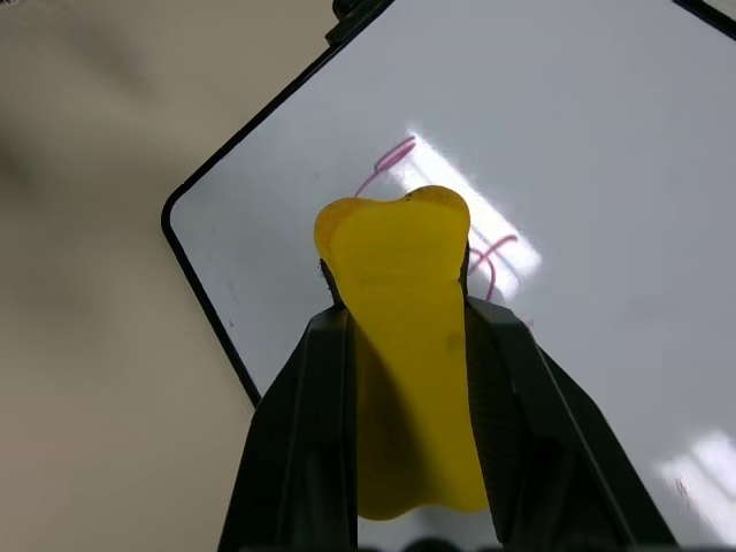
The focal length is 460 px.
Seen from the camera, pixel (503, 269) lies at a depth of 5.4 inches.
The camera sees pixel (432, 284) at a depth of 3.8 inches.
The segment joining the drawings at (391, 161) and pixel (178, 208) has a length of 3.5 inches.
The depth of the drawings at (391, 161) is 6.2 inches.
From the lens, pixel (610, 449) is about 2.4 inches away.
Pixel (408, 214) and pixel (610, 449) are 2.3 inches apart.
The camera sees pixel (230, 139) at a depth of 7.1 inches.
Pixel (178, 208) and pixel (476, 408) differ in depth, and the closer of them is pixel (476, 408).
